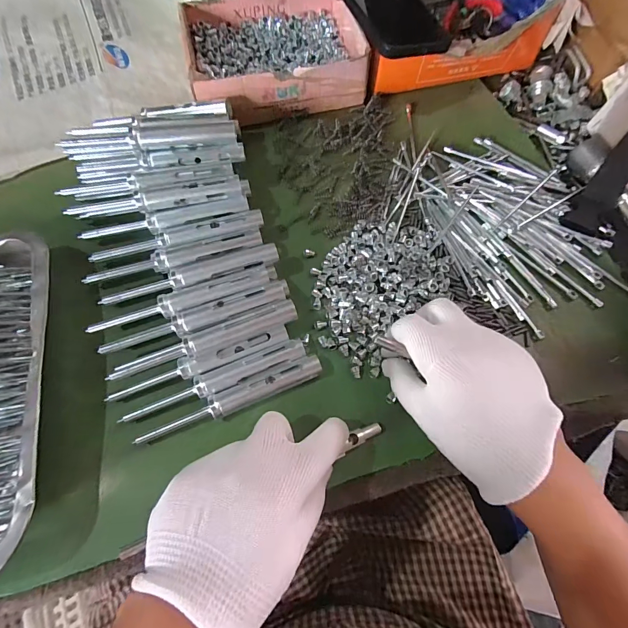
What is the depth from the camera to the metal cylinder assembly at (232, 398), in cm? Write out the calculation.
Edges: (134, 444), (320, 363)
Actual size across the view ≈ 15.6 cm
Size in pixels = sqrt((320 - 134)^2 + (444 - 363)^2) = 203 px
Focal length ≈ 360 px
Depth = focal length * actual size / size in pixels = 360 * 15.6 / 203 = 27.7 cm
